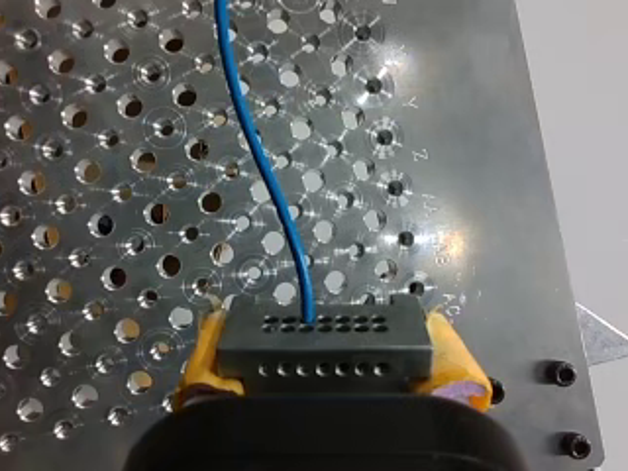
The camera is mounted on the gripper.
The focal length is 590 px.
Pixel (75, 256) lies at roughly 216 millimeters from the camera.
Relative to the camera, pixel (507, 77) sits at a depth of 234 millimeters.
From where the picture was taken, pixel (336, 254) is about 226 millimeters away.
